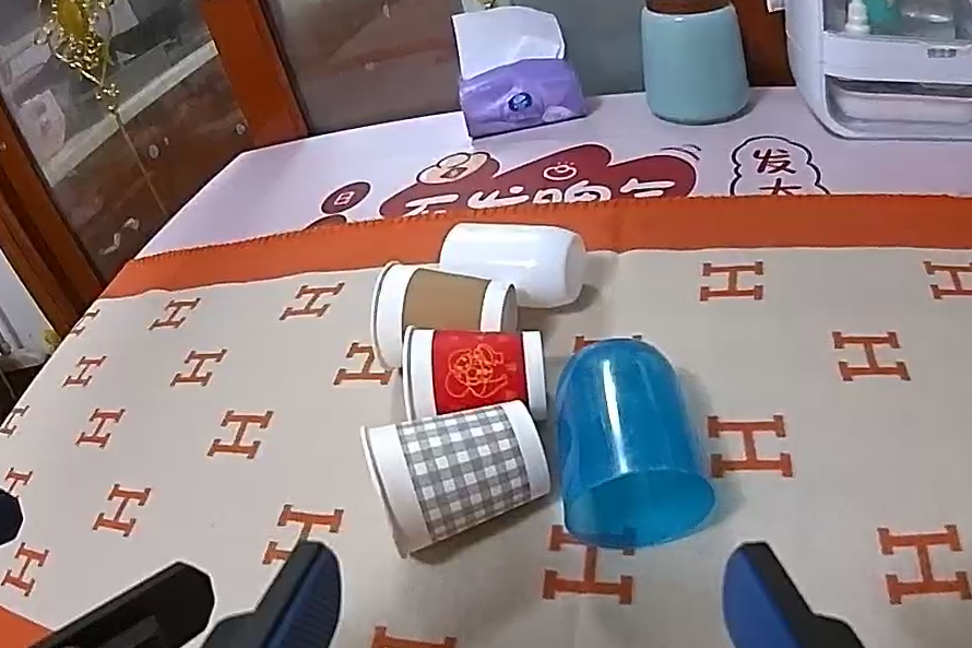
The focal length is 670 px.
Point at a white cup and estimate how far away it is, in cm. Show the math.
Pixel: (516, 263)
Opposite edges: (439, 259), (583, 271)
Apparent size = sqrt((583 - 439)^2 + (271 - 259)^2) = 144 px
Actual size: about 10.0 cm
Distance from the camera = focal length * actual size / apparent size = 670 * 10.0 / 144 = 46.5 cm
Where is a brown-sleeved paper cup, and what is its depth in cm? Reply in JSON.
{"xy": [442, 302], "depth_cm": 41.9}
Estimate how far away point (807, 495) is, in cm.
33.1
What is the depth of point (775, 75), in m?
0.698
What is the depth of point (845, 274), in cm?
44.6
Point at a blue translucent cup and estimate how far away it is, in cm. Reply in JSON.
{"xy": [630, 438], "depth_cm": 31.0}
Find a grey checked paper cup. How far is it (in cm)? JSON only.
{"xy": [459, 471], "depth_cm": 32.4}
